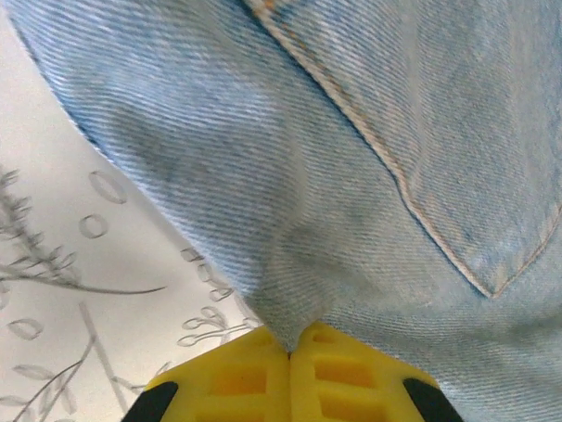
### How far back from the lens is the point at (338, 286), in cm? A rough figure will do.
11 cm

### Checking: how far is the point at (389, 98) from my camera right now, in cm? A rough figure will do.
11 cm

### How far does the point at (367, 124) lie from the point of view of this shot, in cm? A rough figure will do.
11 cm

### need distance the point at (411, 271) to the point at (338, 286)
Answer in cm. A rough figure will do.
3 cm

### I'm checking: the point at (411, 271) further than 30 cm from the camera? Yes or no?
No

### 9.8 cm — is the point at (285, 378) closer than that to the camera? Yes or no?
Yes

